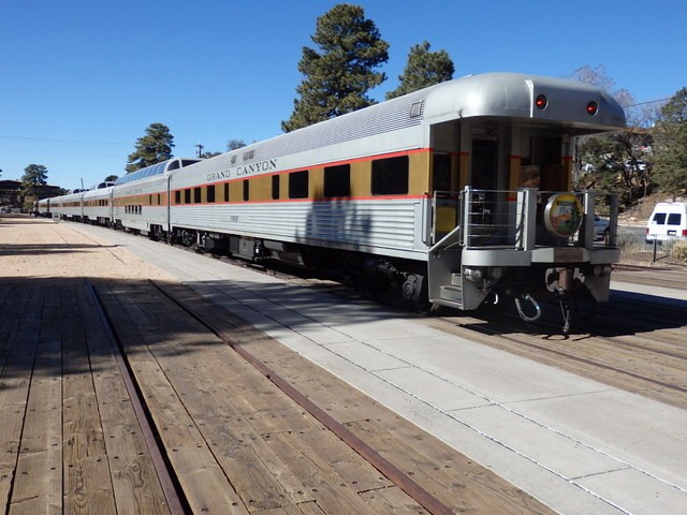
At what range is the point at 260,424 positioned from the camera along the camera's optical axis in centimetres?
471

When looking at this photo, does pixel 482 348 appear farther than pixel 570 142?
No

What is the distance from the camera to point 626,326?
9188mm

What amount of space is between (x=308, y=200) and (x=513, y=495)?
9386mm

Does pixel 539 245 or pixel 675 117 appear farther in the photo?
pixel 675 117

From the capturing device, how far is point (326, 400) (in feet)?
17.5

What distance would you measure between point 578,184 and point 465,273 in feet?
127

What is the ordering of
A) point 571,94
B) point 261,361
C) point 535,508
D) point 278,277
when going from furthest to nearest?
point 278,277 > point 571,94 > point 261,361 > point 535,508

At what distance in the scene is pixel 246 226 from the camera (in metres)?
16.5

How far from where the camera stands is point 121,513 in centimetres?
332

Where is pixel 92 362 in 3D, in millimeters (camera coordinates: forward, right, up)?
(6406, -2731, -1140)

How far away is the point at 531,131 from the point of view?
9219 mm

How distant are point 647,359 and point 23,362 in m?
7.13

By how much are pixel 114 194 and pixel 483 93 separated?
36569mm

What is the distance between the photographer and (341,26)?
39000 mm

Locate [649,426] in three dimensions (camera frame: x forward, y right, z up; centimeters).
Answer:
(480, 250, -138)

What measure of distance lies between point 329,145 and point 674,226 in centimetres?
1933

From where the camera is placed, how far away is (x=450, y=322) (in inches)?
359

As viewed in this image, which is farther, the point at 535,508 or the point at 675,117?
the point at 675,117

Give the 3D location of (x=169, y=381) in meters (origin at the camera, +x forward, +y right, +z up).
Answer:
(5.84, -1.73, -1.23)

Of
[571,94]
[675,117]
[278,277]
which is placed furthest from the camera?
[675,117]

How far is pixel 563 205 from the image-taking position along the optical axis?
802cm

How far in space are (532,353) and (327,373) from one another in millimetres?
2701
